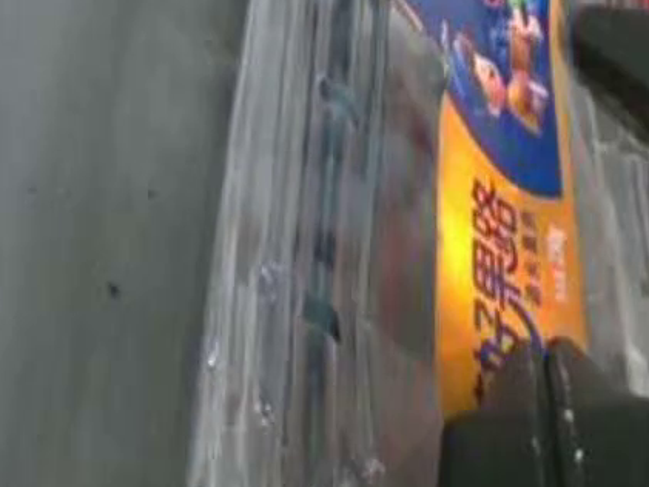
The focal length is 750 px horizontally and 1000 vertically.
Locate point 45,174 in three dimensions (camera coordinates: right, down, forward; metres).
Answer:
(-0.042, -0.008, 0.128)

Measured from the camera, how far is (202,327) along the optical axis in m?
0.136

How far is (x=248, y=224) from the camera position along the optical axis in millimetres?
149

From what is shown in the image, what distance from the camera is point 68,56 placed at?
0.459 feet

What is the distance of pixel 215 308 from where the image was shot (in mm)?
139

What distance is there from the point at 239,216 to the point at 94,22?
0.035m

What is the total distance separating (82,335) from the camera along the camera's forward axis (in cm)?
12.1

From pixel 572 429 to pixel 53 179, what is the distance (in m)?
0.085

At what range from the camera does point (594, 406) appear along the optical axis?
0.106 metres

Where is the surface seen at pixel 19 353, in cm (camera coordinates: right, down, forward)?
(-4.2, 1.2, 11.4)

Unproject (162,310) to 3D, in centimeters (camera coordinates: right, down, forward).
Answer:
(-2.6, 0.9, 13.2)

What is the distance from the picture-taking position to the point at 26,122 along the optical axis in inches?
5.10

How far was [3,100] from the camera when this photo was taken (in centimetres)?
12.8

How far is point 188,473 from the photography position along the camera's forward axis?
0.124 meters
